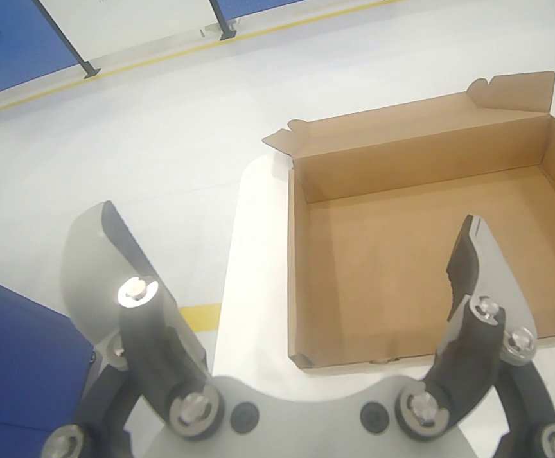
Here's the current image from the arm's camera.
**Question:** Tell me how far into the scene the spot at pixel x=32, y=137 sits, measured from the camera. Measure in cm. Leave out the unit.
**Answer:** 269

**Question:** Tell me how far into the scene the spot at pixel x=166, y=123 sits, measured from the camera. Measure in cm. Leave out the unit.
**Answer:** 217

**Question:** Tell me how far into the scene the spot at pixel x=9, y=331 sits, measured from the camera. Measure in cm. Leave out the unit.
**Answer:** 93

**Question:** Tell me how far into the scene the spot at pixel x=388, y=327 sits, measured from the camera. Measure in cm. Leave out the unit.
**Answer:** 30

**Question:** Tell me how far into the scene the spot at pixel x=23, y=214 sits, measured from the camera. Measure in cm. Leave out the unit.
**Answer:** 202

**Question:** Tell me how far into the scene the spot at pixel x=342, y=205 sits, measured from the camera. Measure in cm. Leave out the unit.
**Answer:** 40

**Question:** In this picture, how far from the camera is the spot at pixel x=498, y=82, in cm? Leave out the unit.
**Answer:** 41

